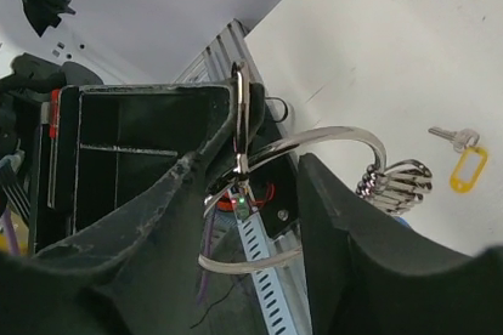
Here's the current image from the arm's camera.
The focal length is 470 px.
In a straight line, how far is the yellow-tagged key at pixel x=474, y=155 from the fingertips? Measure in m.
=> The fingertips are 0.373 m from the yellow-tagged key at pixel x=474, y=155.
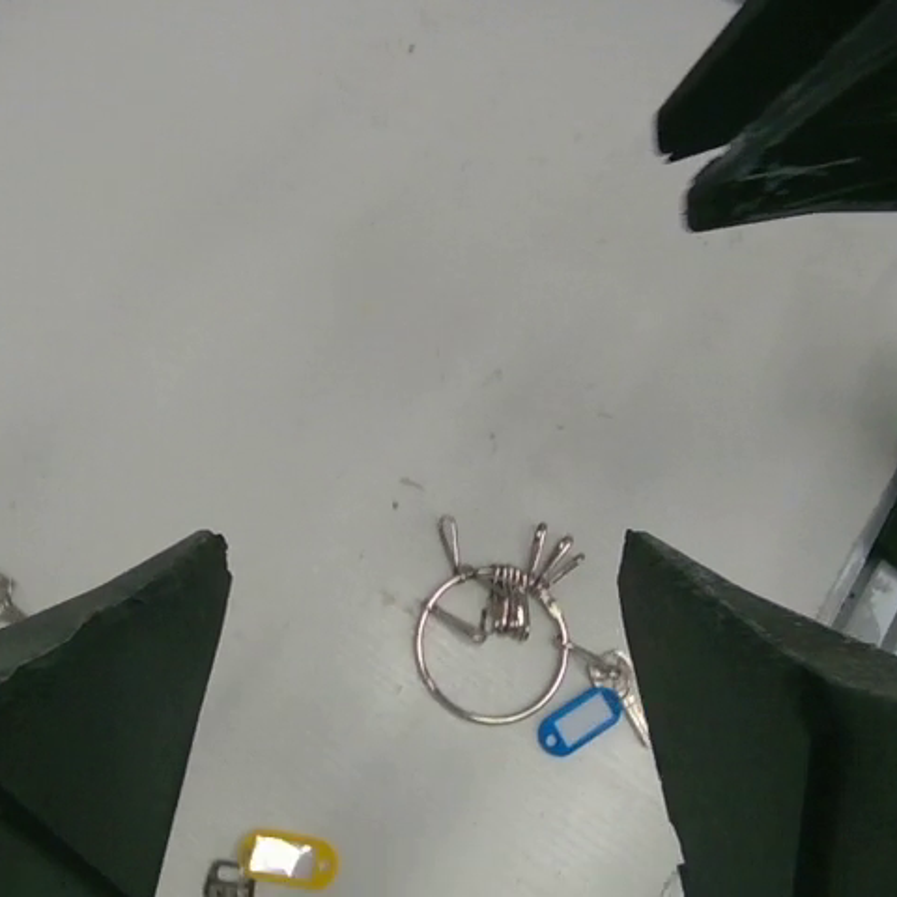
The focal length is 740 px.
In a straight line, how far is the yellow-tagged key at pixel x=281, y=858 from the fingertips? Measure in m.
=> The fingertips are 0.282 m from the yellow-tagged key at pixel x=281, y=858.
